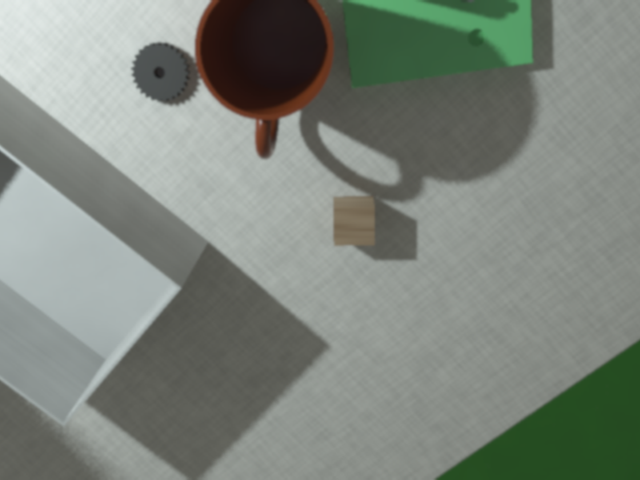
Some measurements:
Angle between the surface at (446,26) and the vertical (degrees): 90
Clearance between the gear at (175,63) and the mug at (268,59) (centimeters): 3.2
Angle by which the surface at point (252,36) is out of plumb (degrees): 90
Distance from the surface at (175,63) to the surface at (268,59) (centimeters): 6.7
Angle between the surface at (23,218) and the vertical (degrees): 90
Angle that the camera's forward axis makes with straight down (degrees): 18
